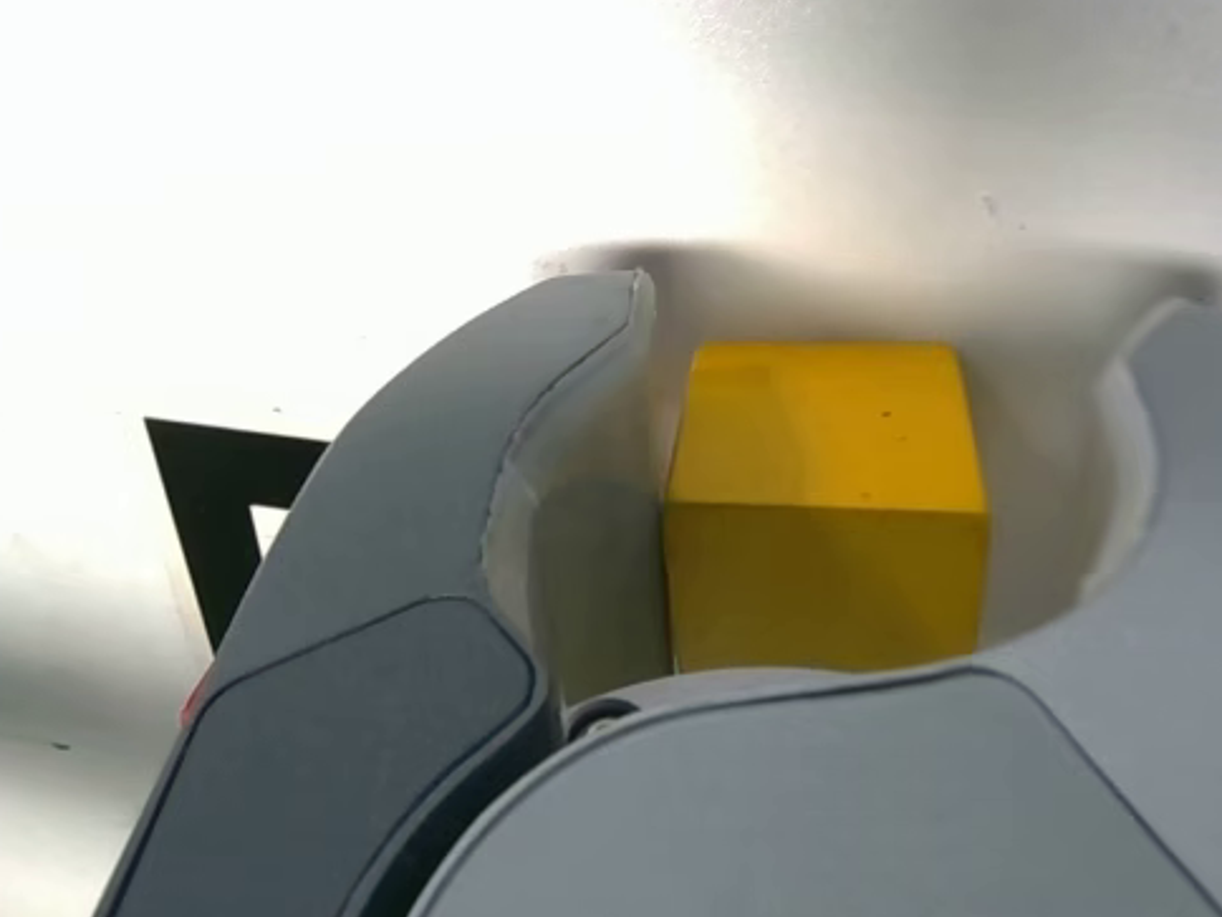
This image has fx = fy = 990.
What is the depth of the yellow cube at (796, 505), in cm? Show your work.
True size ≈ 3.8 cm
Edges: (667, 505), (985, 505)
Apparent size = 985 - 667 = 318 px
Depth = focal length × true size / apparent size = 990 × 3.8 / 318 = 11.8 cm
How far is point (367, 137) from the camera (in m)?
0.15
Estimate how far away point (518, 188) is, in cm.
14.7
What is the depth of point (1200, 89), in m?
0.12
